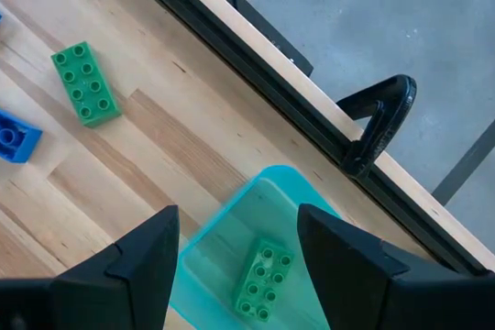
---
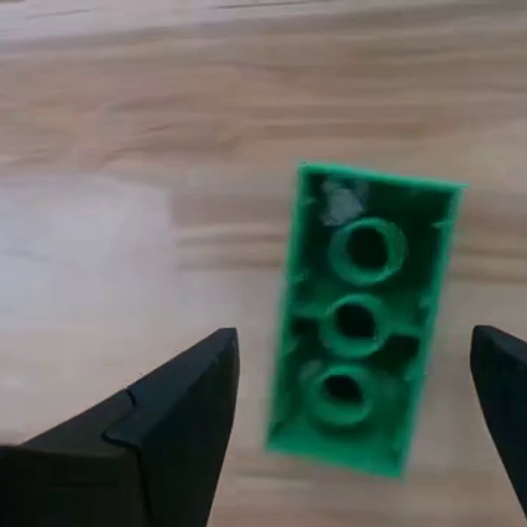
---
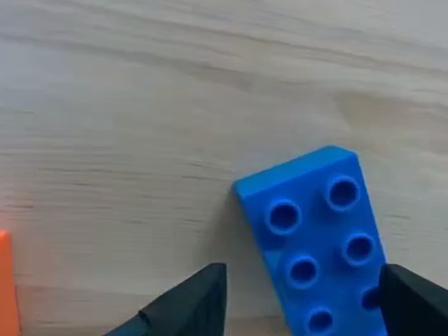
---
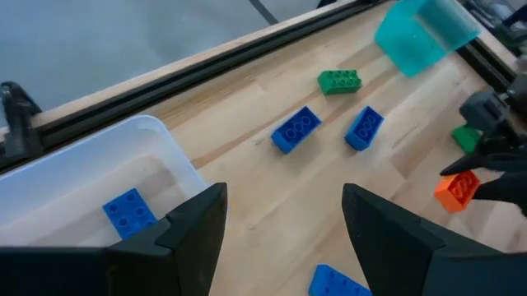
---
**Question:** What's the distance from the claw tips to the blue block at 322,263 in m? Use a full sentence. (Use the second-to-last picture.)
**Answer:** From the fingertips, the distance to the blue block at 322,263 comes to 0.007m.

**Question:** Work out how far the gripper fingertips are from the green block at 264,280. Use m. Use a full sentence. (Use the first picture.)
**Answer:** From the fingertips, the distance to the green block at 264,280 comes to 0.169m.

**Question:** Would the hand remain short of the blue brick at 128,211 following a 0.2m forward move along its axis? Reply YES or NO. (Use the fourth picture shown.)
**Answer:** NO

